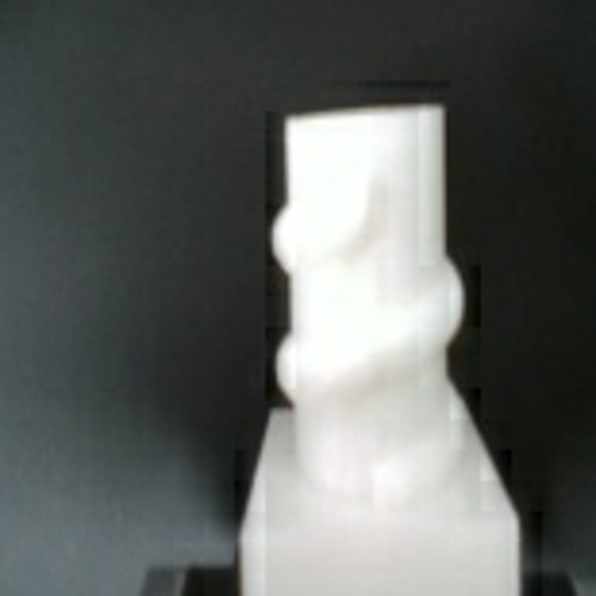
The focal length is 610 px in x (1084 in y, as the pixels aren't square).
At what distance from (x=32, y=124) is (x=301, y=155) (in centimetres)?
5.0

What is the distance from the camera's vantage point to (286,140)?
0.311ft

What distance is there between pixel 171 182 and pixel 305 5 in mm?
26

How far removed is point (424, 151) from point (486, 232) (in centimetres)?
2.8

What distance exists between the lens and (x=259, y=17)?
0.307 feet

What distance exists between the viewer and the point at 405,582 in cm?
6.5

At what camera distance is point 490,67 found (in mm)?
91

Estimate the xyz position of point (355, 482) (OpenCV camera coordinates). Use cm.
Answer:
(0.7, 1.2, 6.9)

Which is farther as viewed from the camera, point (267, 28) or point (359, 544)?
point (267, 28)

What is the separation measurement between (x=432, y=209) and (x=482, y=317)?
0.028 m

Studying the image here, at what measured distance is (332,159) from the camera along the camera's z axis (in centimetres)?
6.9

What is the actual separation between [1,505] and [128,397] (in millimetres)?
24

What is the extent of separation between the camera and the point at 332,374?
0.227 feet

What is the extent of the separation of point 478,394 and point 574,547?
0.071ft

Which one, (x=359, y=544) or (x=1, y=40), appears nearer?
(x=359, y=544)

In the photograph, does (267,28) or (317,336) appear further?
(267,28)

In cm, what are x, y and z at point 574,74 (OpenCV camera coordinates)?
(4.2, -1.9, 9.0)

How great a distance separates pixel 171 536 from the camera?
10.3 cm

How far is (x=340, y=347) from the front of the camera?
6.9cm

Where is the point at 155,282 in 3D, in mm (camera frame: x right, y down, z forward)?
(-23, -1, 99)

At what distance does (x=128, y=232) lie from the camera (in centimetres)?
9.8
